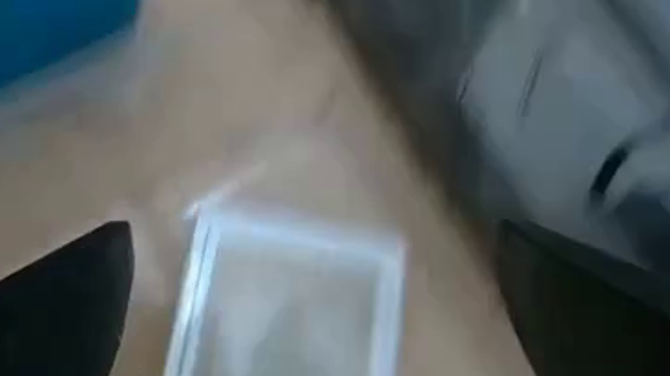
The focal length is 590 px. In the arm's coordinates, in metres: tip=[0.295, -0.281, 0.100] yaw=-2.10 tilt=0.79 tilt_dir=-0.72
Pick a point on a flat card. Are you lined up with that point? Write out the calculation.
Flat card: at (280, 340)
Going straight down, the gripper lands at: (243, 302)
Offset right in the picture: about 0.011 m
Offset up in the picture: about -0.011 m
Picture right, in the arm's axes = (cos(yaw), sin(yaw)) = (cos(-2.10), sin(-2.10)) = (-0.505, -0.863)
Picture up, in the arm's axes = (-sin(yaw), cos(yaw)) = (0.863, -0.505)
Move = offset right * picture right + offset up * picture up = 0.011 * (-0.505, -0.863) + (-0.011) * (0.863, -0.505) = (-0.015, -0.004) m
Target = tip + move = (0.295, -0.281) + (-0.015, -0.004) = (0.280, -0.285) m
Length of the move = sqrt((-0.015)^2 + (-0.004)^2) = 0.016 m
Lined up (within 0.02 m)? 0.016 < 0.02, so yes
